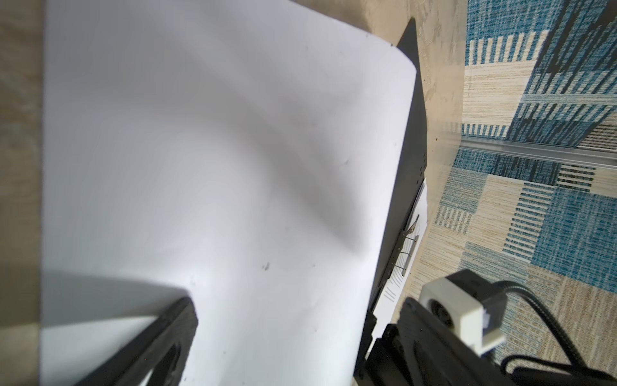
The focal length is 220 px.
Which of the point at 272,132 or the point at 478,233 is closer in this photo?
the point at 272,132

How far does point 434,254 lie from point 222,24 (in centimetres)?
87.2

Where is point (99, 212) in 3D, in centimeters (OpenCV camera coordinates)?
(-5.7, 0.7, 6.2)

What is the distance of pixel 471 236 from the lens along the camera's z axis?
0.70 meters

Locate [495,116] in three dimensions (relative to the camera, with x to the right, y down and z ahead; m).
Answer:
(0.546, -0.181, 0.599)

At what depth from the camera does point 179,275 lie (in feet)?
0.27

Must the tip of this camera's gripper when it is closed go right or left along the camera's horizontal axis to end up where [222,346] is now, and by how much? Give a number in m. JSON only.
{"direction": "left", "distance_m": 0.036}

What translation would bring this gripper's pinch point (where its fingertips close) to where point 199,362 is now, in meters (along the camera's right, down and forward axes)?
(-0.045, 0.025, 0.005)

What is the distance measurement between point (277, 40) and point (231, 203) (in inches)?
2.48

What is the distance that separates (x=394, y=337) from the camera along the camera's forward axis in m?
0.21

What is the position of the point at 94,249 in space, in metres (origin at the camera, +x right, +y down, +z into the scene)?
(-0.059, 0.017, 0.062)

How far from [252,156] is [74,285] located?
0.213ft

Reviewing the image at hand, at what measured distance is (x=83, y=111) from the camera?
0.06 meters

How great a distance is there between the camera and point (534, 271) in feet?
1.98

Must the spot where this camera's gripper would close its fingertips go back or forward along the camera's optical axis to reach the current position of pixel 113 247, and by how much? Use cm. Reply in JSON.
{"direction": "back", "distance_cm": 2.9}

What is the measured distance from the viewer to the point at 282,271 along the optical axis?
119 mm

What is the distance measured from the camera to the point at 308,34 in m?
0.09

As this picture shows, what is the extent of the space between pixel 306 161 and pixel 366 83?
55mm

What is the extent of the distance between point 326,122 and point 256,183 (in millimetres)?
45

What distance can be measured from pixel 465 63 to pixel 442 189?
35.2 cm

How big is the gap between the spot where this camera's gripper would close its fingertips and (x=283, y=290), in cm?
3.0

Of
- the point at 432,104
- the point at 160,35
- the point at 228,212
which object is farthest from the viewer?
the point at 432,104

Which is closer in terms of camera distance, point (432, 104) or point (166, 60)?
point (166, 60)

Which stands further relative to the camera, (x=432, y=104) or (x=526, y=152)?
(x=526, y=152)

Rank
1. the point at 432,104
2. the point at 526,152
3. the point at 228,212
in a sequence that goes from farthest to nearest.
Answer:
the point at 526,152 → the point at 432,104 → the point at 228,212

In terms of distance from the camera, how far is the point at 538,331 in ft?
1.87

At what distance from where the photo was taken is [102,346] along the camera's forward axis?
0.220ft
